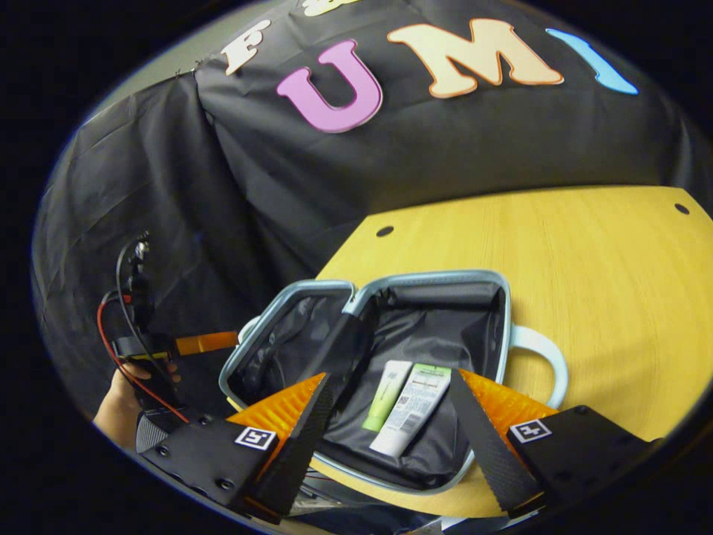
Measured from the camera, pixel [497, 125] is 39.8 centimeters away.
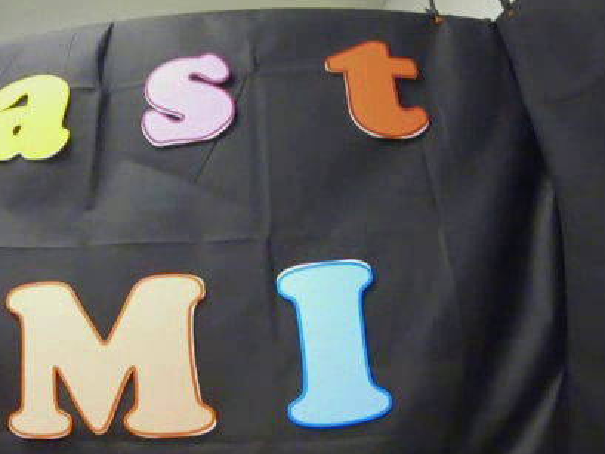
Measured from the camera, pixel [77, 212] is 81.0 centimeters away.
